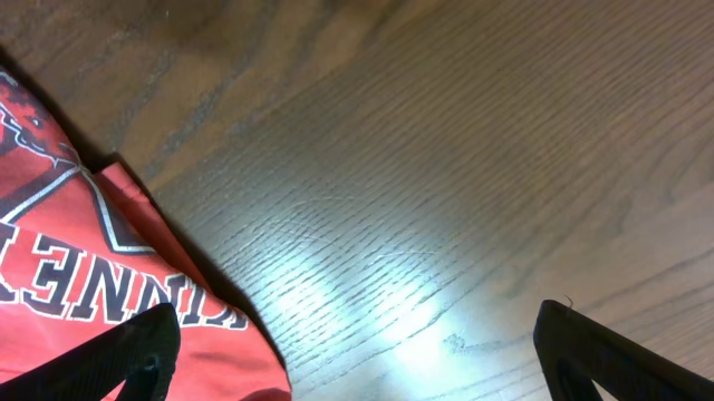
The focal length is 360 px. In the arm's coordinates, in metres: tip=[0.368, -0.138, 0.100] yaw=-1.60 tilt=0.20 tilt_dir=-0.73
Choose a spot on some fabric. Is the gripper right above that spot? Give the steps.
Fabric: pixel (90, 244)
Going straight down, the gripper lands at: (328, 207)
Error right in the image: about -0.117 m
Error up in the image: about -0.009 m
Image right, in the arm's axes = (cos(yaw), sin(yaw)) = (cos(-1.60), sin(-1.60)) = (-0.029, -1.000)
Image up, in the arm's axes = (-sin(yaw), cos(yaw)) = (1.000, -0.029)
Move = error right * image right + error up * image up = -0.117 * (-0.029, -1.000) + (-0.009) * (1.000, -0.029) = (-0.006, 0.117) m
Goal = tip + move = (0.368, -0.138) + (-0.006, 0.117) = (0.362, -0.021) m
Distance to move = sqrt((-0.006)^2 + 0.117^2) = 0.117 m
Lined up (within 0.02 m)? 0.117 >= 0.02, so no
